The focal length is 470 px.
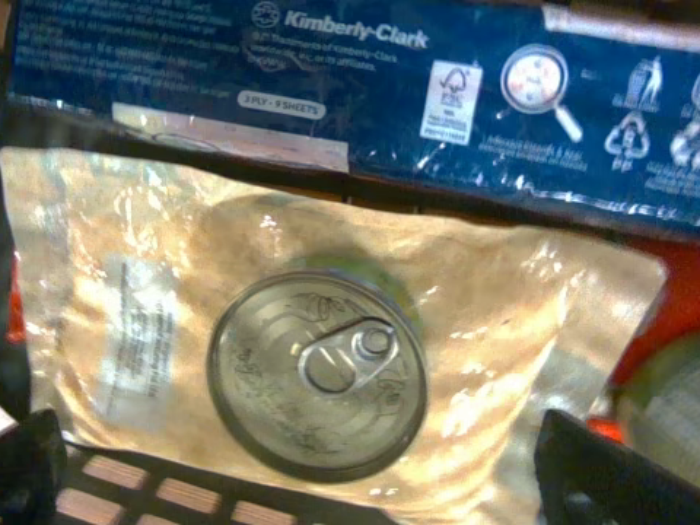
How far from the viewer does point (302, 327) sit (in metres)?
0.162

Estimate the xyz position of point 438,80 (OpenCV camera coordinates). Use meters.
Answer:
(0.024, -0.051, 0.135)

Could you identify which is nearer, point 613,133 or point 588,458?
point 588,458

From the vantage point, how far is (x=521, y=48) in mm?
135

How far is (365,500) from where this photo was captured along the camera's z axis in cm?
20.4

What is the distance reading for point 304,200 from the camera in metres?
0.169

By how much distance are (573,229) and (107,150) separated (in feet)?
0.543

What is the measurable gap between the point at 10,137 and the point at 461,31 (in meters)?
0.185

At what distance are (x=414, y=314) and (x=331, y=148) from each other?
0.072m

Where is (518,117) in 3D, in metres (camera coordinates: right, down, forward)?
(0.047, -0.041, 0.137)

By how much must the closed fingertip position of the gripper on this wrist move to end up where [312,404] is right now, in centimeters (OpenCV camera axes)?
(-0.4, 1.6, 7.3)

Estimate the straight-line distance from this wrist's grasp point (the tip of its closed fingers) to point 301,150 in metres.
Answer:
0.082

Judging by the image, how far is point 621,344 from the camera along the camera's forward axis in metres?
0.175

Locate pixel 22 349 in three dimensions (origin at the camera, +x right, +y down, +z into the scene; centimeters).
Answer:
(-16.1, 4.3, 21.7)

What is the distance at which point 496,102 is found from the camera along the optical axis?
0.448 ft

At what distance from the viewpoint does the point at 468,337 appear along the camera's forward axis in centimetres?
18.2

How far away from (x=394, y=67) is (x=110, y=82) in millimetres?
83

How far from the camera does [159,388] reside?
193 mm

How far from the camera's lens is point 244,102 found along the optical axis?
0.442 ft

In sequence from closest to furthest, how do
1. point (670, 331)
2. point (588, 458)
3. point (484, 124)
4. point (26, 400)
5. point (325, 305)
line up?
1. point (588, 458)
2. point (484, 124)
3. point (325, 305)
4. point (670, 331)
5. point (26, 400)

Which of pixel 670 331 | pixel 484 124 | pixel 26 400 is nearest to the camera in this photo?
pixel 484 124

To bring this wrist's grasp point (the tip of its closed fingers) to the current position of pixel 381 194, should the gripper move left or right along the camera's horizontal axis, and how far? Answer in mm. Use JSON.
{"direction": "right", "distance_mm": 20}

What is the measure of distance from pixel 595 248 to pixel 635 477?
0.106 meters

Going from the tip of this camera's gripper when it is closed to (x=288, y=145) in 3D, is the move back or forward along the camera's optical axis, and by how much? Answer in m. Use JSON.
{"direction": "forward", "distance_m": 0.045}

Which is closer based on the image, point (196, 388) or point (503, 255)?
point (503, 255)

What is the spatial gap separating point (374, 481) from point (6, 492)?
0.150 m

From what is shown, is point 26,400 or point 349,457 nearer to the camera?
point 349,457
